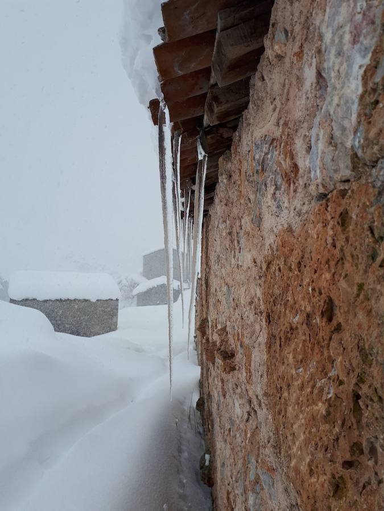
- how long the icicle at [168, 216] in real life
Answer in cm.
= 107
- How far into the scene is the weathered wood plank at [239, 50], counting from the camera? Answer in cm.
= 109
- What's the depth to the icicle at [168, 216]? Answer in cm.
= 140
